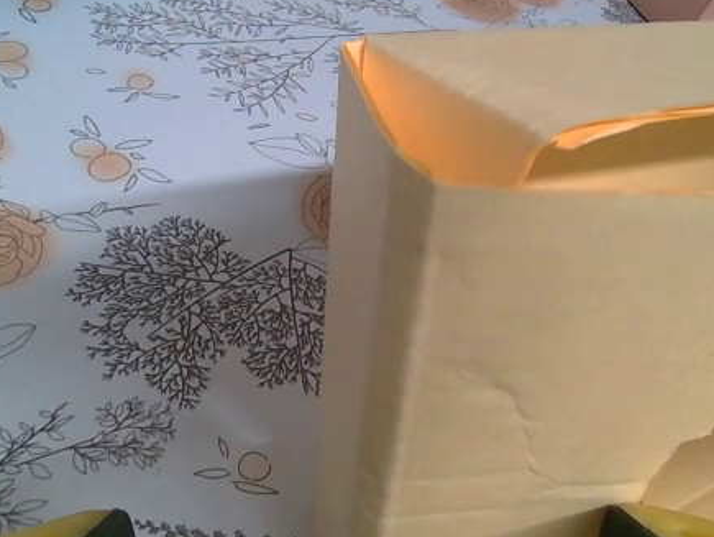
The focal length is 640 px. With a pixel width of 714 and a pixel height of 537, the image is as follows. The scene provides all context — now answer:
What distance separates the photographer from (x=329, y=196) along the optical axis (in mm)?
208

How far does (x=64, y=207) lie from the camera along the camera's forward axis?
0.179 metres

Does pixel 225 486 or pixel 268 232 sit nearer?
pixel 225 486

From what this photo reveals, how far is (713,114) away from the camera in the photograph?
8.5 cm

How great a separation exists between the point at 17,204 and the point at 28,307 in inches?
1.38

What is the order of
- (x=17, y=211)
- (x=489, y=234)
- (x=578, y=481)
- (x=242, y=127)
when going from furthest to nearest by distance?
(x=242, y=127) > (x=17, y=211) > (x=578, y=481) > (x=489, y=234)

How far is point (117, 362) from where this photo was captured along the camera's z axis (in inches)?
6.07

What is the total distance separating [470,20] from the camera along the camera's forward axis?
30.7cm

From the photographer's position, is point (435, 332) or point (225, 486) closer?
point (435, 332)

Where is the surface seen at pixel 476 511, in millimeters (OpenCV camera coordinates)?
(16, 33, 86)

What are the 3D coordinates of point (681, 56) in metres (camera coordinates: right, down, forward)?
(0.051, -0.033, 0.101)

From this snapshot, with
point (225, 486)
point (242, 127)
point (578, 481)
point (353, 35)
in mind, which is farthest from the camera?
point (353, 35)

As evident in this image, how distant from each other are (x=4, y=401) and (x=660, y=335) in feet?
0.443

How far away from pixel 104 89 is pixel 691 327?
0.647 feet

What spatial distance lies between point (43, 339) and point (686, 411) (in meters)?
0.138

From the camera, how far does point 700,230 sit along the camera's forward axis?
0.217 feet

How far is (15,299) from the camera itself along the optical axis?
0.517ft

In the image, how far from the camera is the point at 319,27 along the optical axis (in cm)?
26.9

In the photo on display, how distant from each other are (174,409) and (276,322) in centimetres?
3.7

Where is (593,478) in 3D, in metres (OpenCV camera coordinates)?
(0.033, 0.029, 0.086)

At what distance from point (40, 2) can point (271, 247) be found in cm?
13.3

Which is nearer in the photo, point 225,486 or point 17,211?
point 225,486

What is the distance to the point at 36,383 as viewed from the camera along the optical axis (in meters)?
0.146
